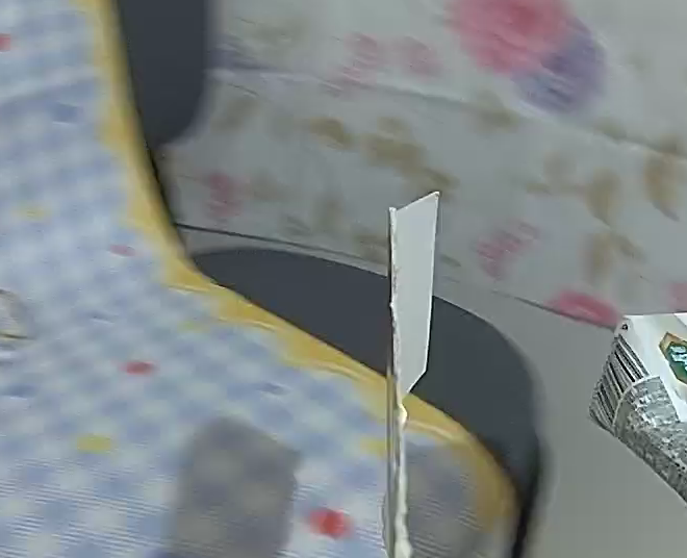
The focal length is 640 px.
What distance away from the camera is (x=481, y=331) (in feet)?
1.400

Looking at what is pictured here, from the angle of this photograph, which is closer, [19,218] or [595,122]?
[19,218]

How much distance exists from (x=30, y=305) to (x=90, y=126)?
0.488 feet

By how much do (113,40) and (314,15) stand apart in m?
0.211

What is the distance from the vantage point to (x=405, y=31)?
1.929 feet

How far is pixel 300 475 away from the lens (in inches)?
11.07

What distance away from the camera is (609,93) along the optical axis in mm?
540

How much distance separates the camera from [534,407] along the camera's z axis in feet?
1.220

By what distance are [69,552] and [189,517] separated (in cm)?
5.4

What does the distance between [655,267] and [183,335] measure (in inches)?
17.34

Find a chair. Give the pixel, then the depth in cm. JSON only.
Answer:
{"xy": [155, 11], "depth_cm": 50.5}

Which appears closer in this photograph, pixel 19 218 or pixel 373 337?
pixel 373 337

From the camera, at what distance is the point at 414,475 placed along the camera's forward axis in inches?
11.33

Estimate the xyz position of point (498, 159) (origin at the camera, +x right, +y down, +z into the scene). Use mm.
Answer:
(144, -119, 600)

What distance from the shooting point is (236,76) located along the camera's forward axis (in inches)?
26.09

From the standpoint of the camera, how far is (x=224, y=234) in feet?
2.416

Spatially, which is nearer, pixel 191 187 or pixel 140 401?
pixel 140 401

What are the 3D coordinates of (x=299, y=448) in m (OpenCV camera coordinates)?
(-0.022, 0.080, 0.300)
